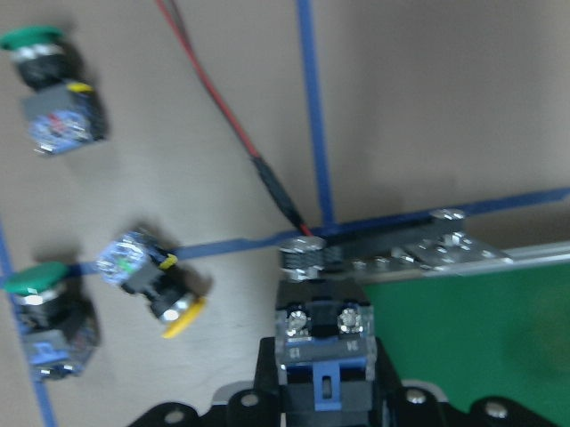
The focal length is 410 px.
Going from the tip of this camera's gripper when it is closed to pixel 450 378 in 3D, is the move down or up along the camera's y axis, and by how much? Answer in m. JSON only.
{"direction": "down", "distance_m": 0.045}

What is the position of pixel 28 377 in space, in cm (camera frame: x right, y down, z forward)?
(-20.4, 12.9, 32.5)

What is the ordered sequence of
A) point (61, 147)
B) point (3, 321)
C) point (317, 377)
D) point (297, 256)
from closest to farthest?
point (317, 377) → point (297, 256) → point (61, 147) → point (3, 321)

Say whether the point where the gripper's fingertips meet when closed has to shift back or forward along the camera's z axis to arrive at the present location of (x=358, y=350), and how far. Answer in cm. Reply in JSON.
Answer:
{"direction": "back", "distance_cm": 2.2}

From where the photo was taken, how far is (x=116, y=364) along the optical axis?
1.067 ft

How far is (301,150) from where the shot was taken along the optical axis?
299 millimetres

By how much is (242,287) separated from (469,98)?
0.218 metres

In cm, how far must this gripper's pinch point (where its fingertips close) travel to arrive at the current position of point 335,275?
9.2

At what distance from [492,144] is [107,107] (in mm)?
279

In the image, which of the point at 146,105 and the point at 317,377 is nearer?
the point at 317,377

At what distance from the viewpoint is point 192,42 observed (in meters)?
0.283

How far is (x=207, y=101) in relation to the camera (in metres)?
0.290

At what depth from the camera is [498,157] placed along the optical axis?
1.004 ft

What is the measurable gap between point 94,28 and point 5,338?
243mm

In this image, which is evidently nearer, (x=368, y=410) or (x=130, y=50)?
(x=368, y=410)

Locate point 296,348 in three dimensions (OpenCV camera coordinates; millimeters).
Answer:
(3, 45, 138)

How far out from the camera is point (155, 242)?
0.302 metres

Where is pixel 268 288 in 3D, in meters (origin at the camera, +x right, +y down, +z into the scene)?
(-0.014, 0.057, 0.317)

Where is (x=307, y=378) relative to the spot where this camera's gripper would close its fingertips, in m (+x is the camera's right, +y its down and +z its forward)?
(-0.006, -0.003, -0.024)

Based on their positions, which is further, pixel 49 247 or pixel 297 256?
pixel 49 247

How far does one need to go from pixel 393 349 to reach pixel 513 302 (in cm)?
7.8

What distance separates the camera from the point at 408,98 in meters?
0.296

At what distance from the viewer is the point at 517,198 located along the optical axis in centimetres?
31.2

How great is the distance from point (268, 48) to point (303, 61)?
0.026 m

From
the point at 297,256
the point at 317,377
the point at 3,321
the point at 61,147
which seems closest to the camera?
the point at 317,377

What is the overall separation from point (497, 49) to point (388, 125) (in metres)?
0.093

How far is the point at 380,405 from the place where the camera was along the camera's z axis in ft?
0.419
